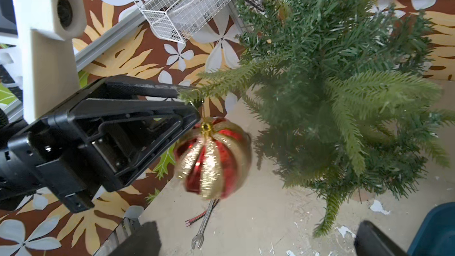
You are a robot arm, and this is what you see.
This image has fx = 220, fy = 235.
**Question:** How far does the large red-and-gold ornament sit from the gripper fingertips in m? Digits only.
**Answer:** 0.100

